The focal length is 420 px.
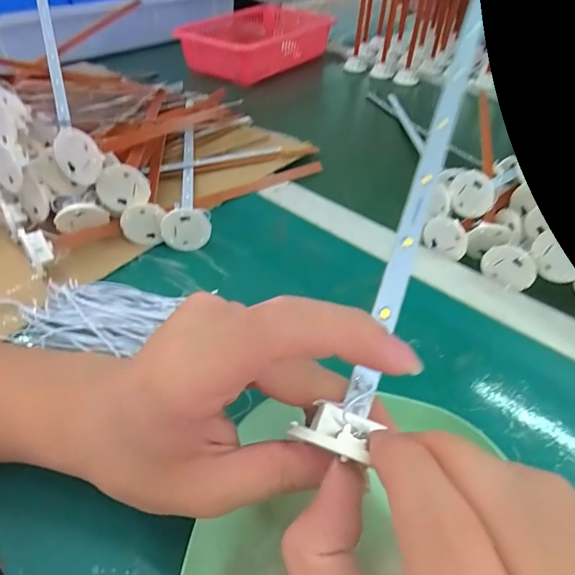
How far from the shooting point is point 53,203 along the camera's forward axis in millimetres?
344

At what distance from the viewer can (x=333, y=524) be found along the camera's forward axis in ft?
0.394

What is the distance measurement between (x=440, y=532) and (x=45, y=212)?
1.185ft

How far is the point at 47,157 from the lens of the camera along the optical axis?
322 mm

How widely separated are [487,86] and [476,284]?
48.1 cm

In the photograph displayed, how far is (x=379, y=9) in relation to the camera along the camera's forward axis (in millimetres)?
755

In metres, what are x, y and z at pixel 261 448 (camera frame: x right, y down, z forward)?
(-0.009, 0.058, 0.151)

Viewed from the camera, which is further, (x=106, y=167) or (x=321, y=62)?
(x=321, y=62)

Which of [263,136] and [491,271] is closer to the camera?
[491,271]

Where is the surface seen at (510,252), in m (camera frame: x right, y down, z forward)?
(0.169, -0.026, 0.315)

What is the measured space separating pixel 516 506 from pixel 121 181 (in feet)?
1.058

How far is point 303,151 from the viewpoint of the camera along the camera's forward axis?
0.476m

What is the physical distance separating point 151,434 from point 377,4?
2.786 feet

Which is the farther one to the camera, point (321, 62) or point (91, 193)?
point (321, 62)

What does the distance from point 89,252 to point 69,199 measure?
0.148ft

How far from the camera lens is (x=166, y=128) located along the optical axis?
0.424 m

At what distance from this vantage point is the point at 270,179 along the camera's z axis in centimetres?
43.1

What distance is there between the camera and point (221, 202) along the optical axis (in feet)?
1.314

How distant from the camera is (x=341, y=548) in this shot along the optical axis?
4.64 inches

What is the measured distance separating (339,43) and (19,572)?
2.841 ft

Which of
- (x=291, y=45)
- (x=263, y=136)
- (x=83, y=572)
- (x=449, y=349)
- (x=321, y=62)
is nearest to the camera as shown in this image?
(x=83, y=572)

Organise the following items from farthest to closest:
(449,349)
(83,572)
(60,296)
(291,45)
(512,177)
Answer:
(291,45) > (512,177) > (60,296) > (449,349) > (83,572)

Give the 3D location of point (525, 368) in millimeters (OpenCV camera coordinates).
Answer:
(152, 52, 268)
